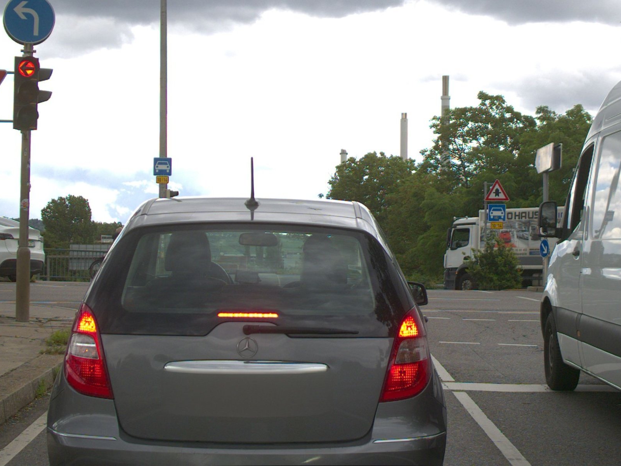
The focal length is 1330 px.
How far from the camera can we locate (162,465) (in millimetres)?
5407

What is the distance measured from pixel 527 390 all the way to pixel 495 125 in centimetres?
6674

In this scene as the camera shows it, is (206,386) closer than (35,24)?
Yes

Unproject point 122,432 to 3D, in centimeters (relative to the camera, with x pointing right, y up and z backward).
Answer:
(-77, -81, -546)

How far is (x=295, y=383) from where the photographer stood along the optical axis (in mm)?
5512

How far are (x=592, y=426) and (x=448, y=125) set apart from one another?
67979 mm

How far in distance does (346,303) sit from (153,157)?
38.5 meters

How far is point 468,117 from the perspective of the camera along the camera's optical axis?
248ft

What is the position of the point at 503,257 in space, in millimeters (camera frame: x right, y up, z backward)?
(6527, -822, -44928)

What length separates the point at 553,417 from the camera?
10.1 m

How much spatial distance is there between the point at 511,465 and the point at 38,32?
9.61 m

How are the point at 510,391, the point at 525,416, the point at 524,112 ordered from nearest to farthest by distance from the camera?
the point at 525,416 < the point at 510,391 < the point at 524,112

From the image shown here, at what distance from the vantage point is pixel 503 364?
45.6 ft

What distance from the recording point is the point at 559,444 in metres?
8.90

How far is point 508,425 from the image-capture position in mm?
9707

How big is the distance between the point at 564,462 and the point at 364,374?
3173 millimetres

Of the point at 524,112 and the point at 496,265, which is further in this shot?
the point at 524,112

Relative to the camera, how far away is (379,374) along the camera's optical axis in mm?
5544

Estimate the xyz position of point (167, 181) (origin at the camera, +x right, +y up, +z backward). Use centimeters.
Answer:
(-468, 167, -4361)

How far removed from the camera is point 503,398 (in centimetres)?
1115

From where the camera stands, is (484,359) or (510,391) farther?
(484,359)

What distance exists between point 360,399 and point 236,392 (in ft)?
1.71

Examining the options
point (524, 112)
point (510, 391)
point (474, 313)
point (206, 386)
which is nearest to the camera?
point (206, 386)
